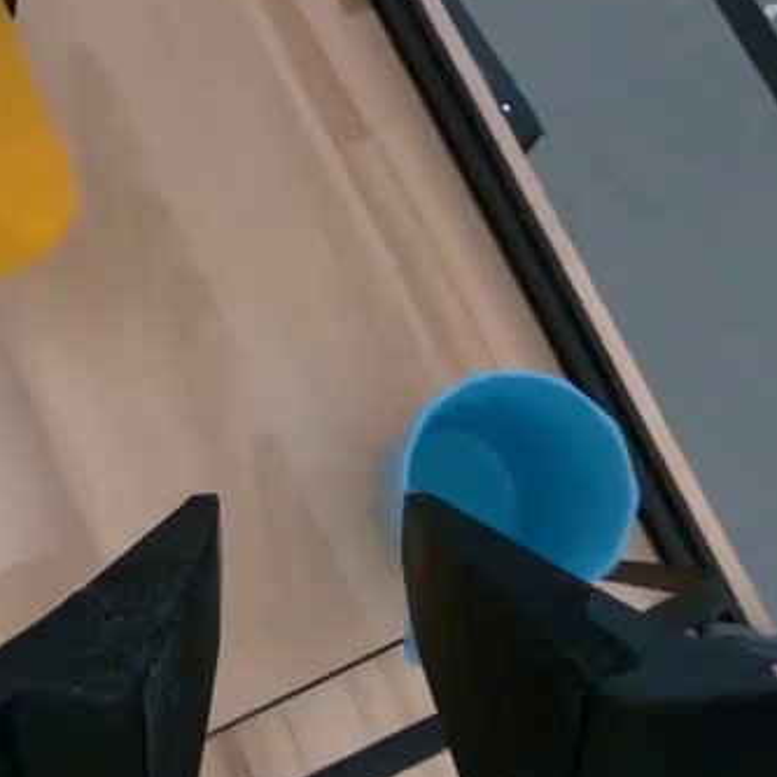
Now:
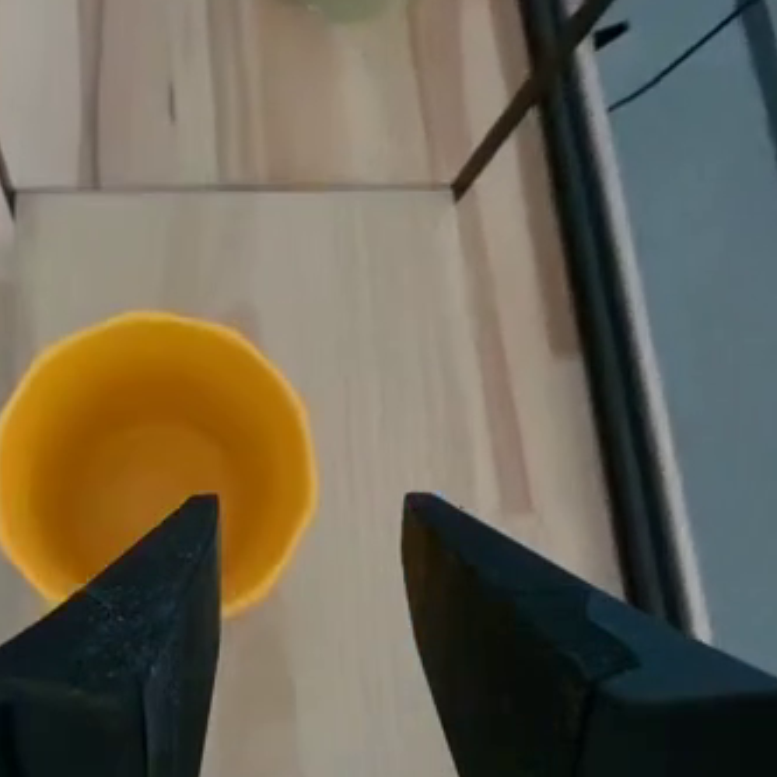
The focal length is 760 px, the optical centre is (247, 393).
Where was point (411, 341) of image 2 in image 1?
[217, 28]
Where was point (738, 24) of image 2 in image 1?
out of view
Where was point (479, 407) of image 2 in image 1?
[284, 56]
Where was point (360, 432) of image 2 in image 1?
[200, 106]
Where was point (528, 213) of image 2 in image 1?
out of view
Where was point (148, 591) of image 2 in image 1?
on the gripper
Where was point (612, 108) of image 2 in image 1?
out of view
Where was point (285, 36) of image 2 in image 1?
out of view
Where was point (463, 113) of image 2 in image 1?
out of view
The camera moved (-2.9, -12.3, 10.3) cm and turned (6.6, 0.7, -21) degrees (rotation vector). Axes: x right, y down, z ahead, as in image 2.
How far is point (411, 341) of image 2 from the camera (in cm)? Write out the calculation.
Match in image 1: (217, 28)
Lens distortion: small
With the camera's turn undone = (217, 28) rotated by (-6.6, -0.7, 21) degrees = (321, 140)
Parallax in y = 140 - 341 = -201 px
Pixels from centre = 140 - 393 = -253 px
Depth = (focal length × move down - pixels from centre × move ahead) / parallax = (760 × (-12.3) - (-253) × 10.3) / (-201) = (-9348 - (-2605.9)) / (-201) = -6742.1 / (-201) = 33.5 cm
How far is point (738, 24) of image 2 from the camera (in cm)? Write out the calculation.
Match in image 1: out of view, so can't triangulate
Depth by eye ≈ 159.8 cm
